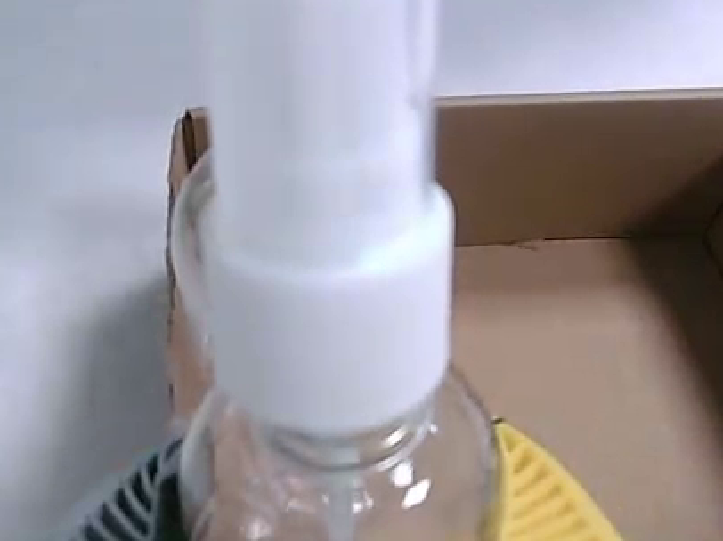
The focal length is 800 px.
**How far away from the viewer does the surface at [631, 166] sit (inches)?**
roughly 9.5 inches

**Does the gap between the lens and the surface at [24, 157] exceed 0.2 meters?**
yes

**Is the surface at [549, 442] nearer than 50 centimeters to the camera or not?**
yes

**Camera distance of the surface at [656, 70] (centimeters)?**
roughly 34.0 centimeters

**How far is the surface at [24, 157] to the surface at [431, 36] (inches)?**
roughly 6.6 inches

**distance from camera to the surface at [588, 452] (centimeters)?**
roughly 20.8 centimeters

